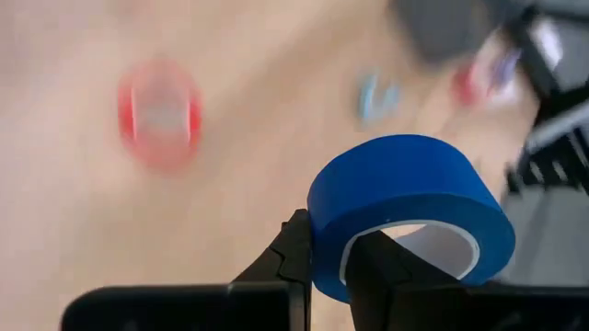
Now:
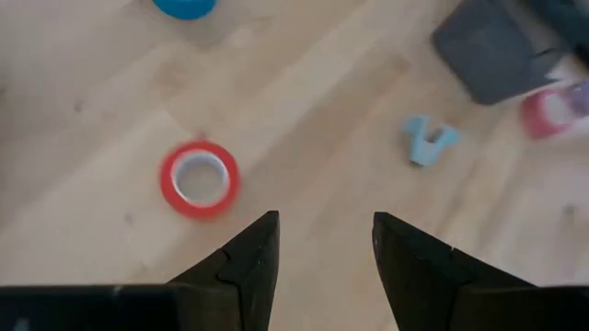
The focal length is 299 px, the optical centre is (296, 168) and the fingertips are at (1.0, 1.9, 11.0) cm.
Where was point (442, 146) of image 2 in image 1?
[387, 103]
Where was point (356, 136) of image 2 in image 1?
[313, 89]
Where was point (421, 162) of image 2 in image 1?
[369, 116]
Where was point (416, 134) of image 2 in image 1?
[366, 91]
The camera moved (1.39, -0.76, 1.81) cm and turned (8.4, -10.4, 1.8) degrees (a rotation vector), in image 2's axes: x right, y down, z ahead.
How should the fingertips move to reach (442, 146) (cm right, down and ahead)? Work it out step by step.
In image 1: (387, 103)
Lens distortion: small
With the camera's turn undone = (387, 103) rotated by (-8.4, 10.4, -1.8) degrees = (446, 141)
Shift in y = 141 - 146 = -5 px, too small to triangulate
Depth: about 32.4 cm
Right of the camera = (x - centre x) * depth / focal length = (442 - 296) * 32.4 / 299 = 15.8 cm
Down from the camera = (y - centre y) * depth / focal length = (146 - 168) * 32.4 / 299 = -2.4 cm
From the fingertips = (right, down, depth) - fingertips = (15.8, -2.4, 32.4) - (1.0, 1.9, 11.0) = (14.8, -4.3, 21.4) cm
Between the fingers? no
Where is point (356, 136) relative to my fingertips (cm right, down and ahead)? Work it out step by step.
In image 1: (313, 89)
Lens distortion: small, but there's too little parallax to triangulate reliably
Depth: about 31.6 cm
Right of the camera = (x - centre x) * depth / focal length = (356 - 296) * 31.6 / 299 = 6.3 cm
Down from the camera = (y - centre y) * depth / focal length = (136 - 168) * 31.6 / 299 = -3.4 cm
From the fingertips = (right, down, depth) - fingertips = (6.3, -3.4, 31.6) - (1.0, 1.9, 11.0) = (5.3, -5.3, 20.6) cm
Between the fingers? no
